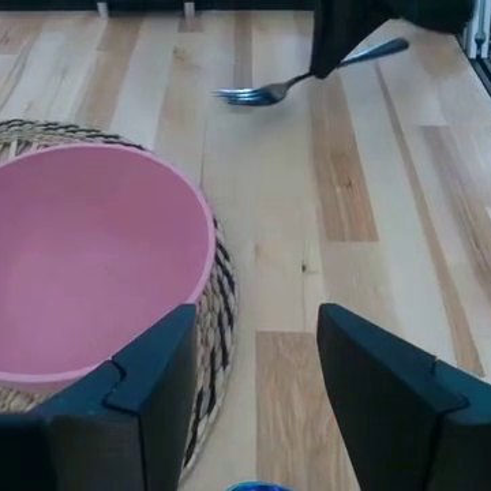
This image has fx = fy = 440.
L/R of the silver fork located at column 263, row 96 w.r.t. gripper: right
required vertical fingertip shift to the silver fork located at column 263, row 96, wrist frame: up 5 cm
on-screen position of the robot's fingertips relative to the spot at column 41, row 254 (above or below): below
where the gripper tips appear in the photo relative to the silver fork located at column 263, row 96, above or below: below
